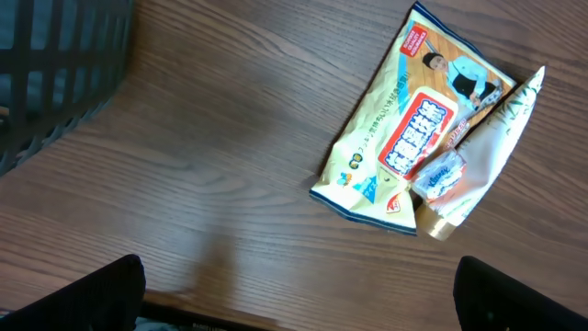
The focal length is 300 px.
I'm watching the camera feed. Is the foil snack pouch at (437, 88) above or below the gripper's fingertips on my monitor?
Above
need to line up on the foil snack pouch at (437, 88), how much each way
Right by 15.4 cm, up by 0.6 cm
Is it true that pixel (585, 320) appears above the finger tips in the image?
No
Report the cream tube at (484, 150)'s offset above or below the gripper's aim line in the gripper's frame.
Down by 5.8 cm
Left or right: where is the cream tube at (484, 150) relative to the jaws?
Right
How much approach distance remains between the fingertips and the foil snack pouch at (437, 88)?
About 25.7 cm
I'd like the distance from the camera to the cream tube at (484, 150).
About 33.2 cm
